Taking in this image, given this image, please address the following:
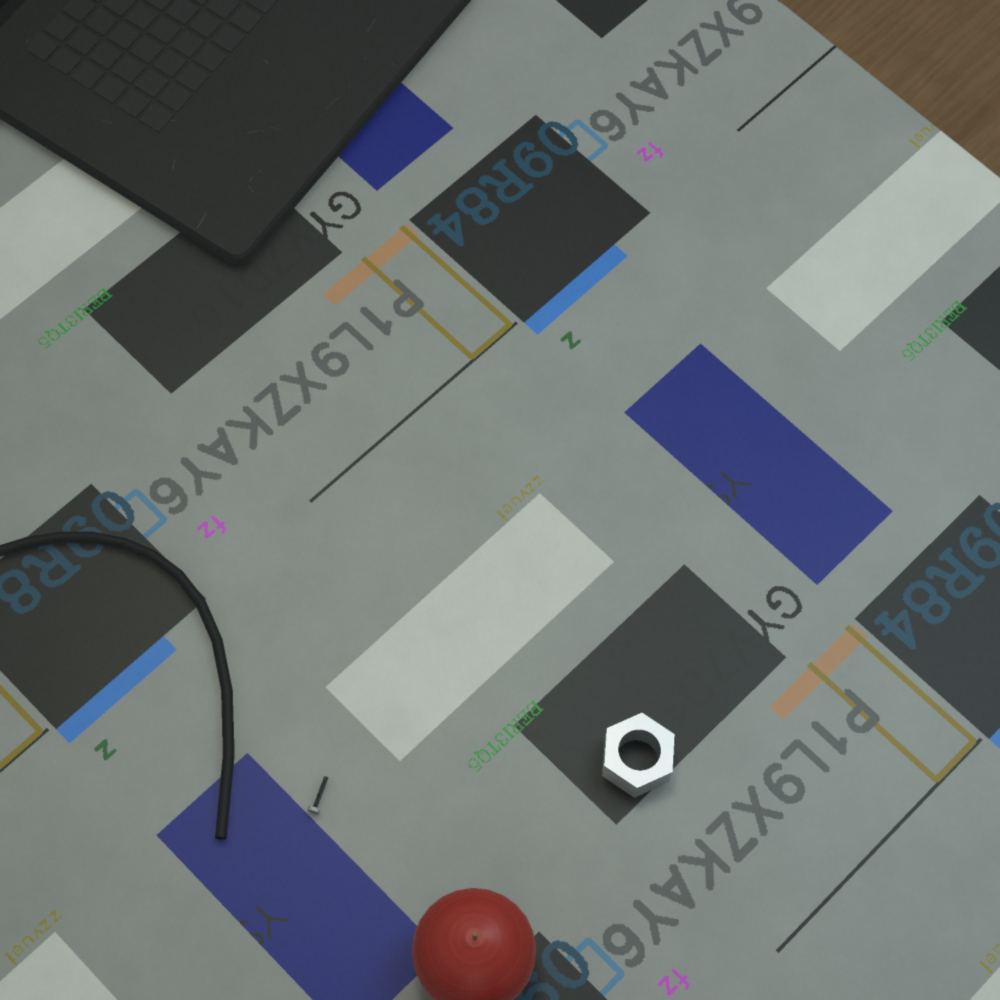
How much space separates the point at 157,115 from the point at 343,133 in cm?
12.1

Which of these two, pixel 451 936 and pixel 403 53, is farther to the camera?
pixel 403 53

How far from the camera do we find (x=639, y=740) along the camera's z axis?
126.0 centimetres

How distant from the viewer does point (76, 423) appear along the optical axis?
4.375 ft

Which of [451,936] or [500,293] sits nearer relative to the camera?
[451,936]

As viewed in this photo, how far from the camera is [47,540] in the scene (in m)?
1.295

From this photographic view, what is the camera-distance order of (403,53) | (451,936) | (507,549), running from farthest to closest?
(403,53) > (507,549) > (451,936)

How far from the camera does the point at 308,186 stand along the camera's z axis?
4.584ft

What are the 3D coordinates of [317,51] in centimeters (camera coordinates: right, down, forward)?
(-12.0, -29.5, 143.4)

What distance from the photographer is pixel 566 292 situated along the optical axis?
1.379 metres

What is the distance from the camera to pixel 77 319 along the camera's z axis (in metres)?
1.363

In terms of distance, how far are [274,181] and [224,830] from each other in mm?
424

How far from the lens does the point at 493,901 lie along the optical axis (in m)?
1.166

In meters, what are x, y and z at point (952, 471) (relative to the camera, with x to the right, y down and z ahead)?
(0.277, -0.017, 1.334)

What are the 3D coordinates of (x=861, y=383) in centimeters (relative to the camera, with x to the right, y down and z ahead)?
(22.5, -7.3, 135.8)

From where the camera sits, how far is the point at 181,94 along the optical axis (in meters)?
1.417

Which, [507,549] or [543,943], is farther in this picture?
[507,549]

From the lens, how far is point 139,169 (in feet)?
4.574

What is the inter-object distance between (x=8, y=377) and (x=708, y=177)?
46.5 cm

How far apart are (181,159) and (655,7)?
33.7 cm

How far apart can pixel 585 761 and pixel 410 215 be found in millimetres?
379

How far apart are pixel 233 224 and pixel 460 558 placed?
0.872 feet

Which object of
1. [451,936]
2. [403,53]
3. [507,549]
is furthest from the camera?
[403,53]
